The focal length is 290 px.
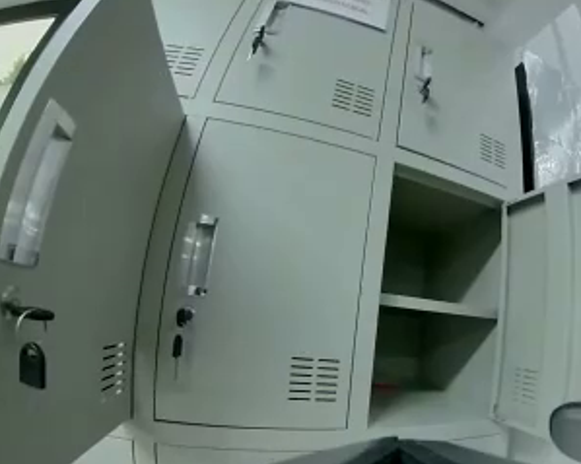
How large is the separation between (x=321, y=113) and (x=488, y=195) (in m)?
0.332

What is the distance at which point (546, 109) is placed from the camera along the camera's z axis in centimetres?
58.8

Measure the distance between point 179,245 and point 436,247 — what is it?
0.671 meters

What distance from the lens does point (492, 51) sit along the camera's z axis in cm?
57.7

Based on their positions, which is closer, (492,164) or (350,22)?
(492,164)

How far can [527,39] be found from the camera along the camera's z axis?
113.4cm

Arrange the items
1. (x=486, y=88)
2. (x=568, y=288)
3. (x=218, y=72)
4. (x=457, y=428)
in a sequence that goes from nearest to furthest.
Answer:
(x=568, y=288)
(x=457, y=428)
(x=218, y=72)
(x=486, y=88)

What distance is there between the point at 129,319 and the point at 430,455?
0.389 m

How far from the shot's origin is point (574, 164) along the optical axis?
0.552 meters

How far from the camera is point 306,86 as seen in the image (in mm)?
486

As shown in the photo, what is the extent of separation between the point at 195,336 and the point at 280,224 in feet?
0.609

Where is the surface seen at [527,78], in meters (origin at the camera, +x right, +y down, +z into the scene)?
(0.597, -0.467, 0.609)

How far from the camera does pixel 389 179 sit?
453 mm

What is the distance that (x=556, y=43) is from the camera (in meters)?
1.397

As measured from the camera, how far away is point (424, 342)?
74.9 cm

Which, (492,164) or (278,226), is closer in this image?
(278,226)

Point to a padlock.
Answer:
(34, 365)

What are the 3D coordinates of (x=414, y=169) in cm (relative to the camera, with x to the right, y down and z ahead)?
(20.1, -11.1, 46.6)
